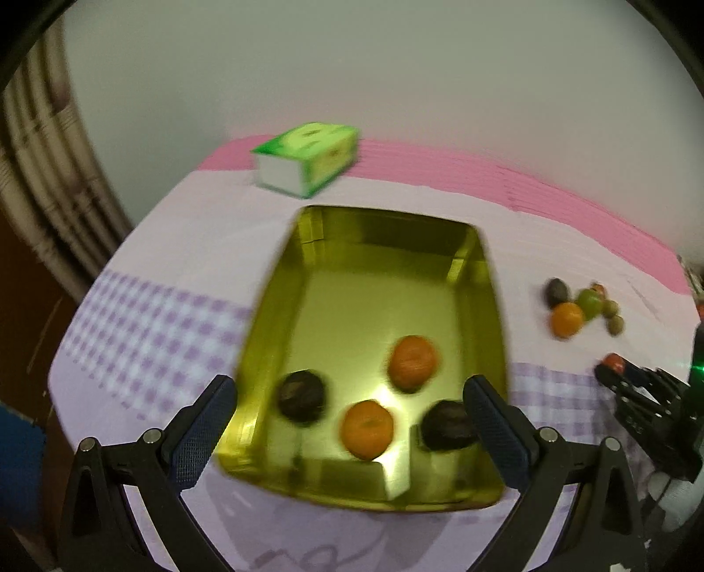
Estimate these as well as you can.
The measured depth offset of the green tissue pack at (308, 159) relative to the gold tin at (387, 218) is 4.6cm.
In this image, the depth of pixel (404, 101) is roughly 36.9cm.
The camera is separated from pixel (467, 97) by 32.9cm.
